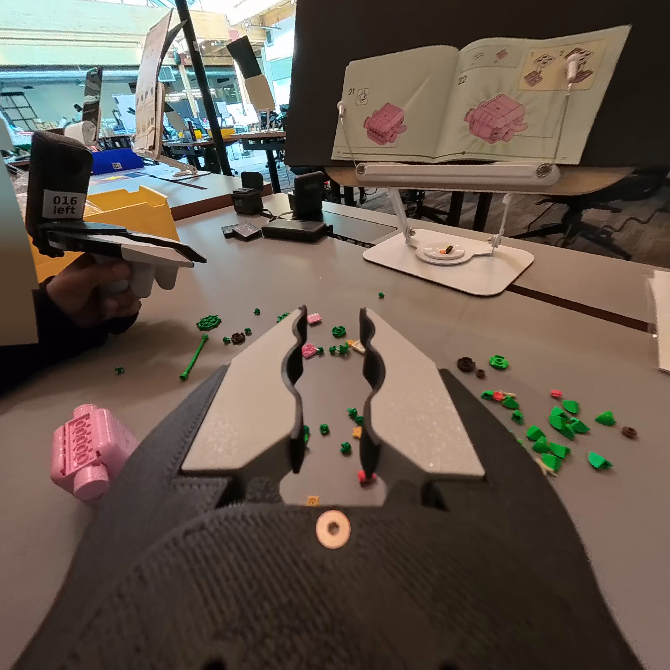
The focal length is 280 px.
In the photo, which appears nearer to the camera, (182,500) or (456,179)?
(182,500)

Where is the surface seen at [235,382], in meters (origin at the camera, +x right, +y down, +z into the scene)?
(-0.031, 0.015, 0.086)

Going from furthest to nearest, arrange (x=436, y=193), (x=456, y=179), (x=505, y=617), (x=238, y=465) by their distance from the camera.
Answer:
(x=436, y=193) → (x=456, y=179) → (x=238, y=465) → (x=505, y=617)

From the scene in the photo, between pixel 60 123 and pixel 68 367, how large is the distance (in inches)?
256.93

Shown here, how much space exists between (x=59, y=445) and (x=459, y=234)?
59.4 cm

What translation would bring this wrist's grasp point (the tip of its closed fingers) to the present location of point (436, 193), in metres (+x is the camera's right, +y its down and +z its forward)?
(1.169, -1.608, 3.078)

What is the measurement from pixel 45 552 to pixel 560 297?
1.710 ft

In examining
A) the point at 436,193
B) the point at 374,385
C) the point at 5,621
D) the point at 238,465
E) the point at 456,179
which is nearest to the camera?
the point at 238,465

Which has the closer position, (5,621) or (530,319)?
(5,621)

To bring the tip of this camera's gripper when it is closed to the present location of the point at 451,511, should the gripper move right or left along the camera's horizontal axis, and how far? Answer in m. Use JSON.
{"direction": "right", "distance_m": 0.023}

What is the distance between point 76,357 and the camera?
0.330m

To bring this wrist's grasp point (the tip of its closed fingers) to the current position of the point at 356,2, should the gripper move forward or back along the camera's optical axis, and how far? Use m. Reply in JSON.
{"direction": "forward", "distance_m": 0.172}

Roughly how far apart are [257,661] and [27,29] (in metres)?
7.101

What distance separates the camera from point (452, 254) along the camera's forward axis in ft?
1.415

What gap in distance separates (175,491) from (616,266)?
550mm

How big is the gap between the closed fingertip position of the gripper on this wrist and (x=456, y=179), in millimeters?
249

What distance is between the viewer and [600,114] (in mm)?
244

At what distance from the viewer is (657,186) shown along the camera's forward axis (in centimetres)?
146.5

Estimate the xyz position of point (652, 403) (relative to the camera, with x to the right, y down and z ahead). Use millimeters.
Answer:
(250, 54, 221)

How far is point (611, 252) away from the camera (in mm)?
1852

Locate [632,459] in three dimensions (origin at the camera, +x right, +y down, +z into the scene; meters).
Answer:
(0.202, 0.084, 0.191)

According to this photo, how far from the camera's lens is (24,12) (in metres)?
3.800

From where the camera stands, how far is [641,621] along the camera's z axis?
13.3cm

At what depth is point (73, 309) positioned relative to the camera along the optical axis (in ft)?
1.006

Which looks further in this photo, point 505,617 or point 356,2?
point 356,2

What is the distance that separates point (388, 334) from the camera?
4.38 inches

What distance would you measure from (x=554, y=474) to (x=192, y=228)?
789 mm
